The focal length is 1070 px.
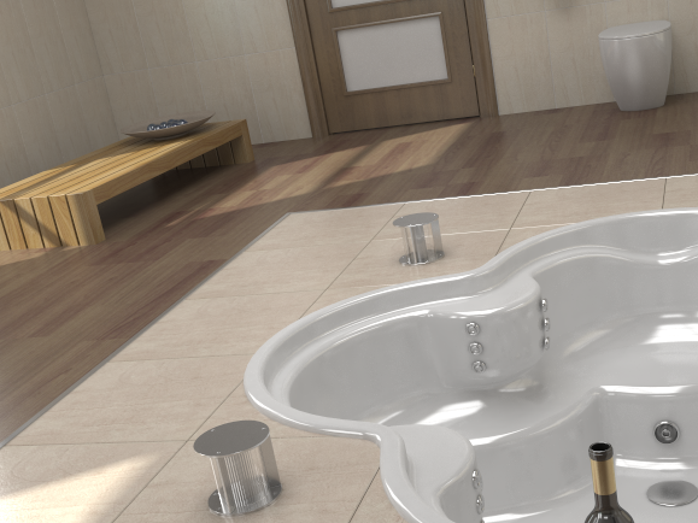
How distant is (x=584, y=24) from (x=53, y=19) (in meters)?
2.83

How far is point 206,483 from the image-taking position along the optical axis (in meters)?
2.20

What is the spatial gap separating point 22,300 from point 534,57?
2992mm

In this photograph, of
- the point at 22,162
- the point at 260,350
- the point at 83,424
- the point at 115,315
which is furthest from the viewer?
the point at 22,162

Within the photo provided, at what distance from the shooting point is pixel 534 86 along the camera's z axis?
5624mm

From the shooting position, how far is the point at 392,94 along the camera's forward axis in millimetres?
5886

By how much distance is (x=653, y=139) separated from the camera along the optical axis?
4.53 m

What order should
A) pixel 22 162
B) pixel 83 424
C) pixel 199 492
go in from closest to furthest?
pixel 199 492 → pixel 83 424 → pixel 22 162

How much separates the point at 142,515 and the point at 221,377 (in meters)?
0.68

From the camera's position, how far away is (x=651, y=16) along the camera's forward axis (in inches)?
210

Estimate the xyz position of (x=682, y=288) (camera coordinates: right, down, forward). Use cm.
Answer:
(108, 9, 341)

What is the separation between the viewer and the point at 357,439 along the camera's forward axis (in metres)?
2.27

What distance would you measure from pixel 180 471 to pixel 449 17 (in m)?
3.90

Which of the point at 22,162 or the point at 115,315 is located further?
the point at 22,162

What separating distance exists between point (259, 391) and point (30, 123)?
11.6ft

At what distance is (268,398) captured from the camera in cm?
253

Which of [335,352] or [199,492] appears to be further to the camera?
[335,352]

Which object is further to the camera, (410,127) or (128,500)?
(410,127)

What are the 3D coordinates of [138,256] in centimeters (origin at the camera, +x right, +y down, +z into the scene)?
(-81, -2, 416)

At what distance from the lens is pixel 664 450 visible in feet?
10.4

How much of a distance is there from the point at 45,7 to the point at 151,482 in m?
4.23

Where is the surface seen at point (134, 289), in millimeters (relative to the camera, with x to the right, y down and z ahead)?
(-736, 99, 3713)

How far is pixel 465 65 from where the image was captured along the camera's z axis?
571 cm
